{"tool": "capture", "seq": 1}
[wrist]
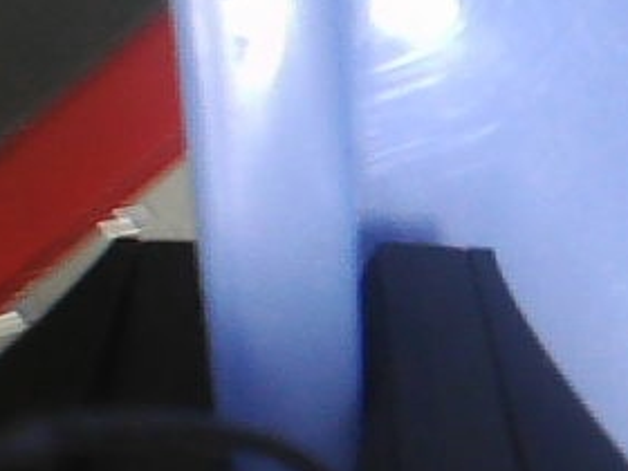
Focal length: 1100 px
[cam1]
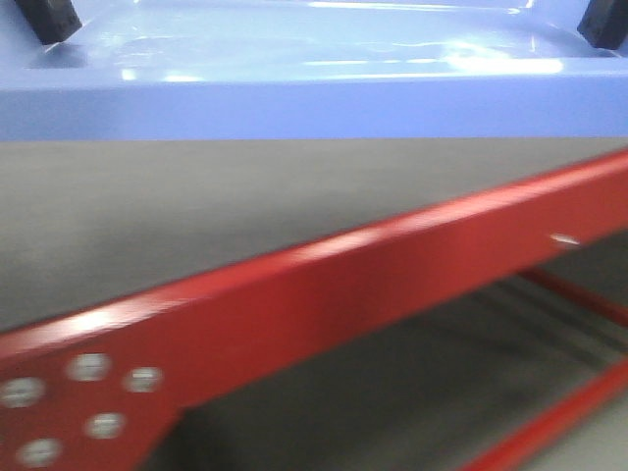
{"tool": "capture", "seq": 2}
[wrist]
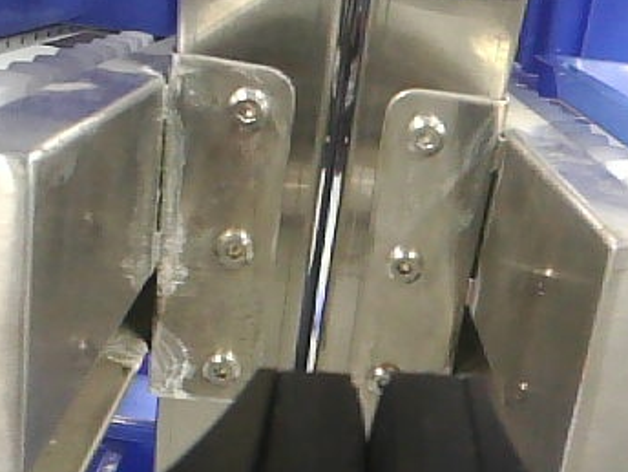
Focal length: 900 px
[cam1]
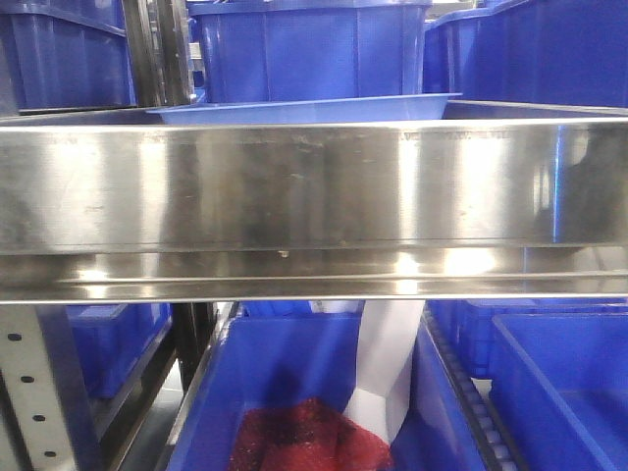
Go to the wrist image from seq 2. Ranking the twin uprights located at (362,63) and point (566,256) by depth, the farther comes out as the twin uprights located at (362,63).
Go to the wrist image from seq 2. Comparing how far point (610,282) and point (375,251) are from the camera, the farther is point (375,251).
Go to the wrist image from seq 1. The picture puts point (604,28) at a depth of 5.0 inches.
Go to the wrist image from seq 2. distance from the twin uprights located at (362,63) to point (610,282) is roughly 4.6 inches
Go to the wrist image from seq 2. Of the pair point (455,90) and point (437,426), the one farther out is point (455,90).
